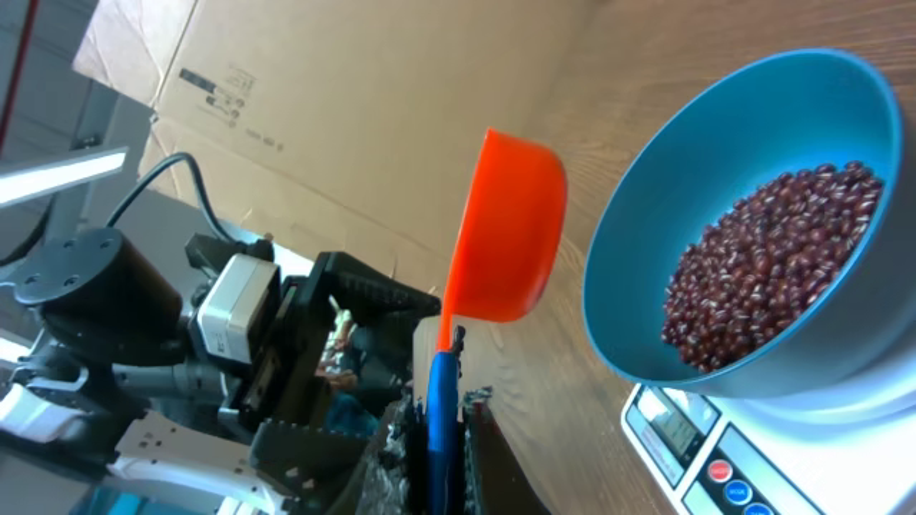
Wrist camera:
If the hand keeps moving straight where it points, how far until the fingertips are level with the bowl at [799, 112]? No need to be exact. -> About 17 centimetres along the axis.
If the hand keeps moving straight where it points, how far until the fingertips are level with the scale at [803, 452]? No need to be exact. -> About 8 centimetres along the axis.
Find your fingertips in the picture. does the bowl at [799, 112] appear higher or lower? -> In the picture, the bowl at [799, 112] appears higher than the fingertips.
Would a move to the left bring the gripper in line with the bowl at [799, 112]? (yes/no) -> No.
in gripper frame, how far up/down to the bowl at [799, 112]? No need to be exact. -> The gripper should go 4 centimetres up.
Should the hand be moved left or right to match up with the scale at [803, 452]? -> I'm going with right.
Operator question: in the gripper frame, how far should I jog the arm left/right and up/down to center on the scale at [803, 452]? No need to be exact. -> Go 16 centimetres right and 10 centimetres down.
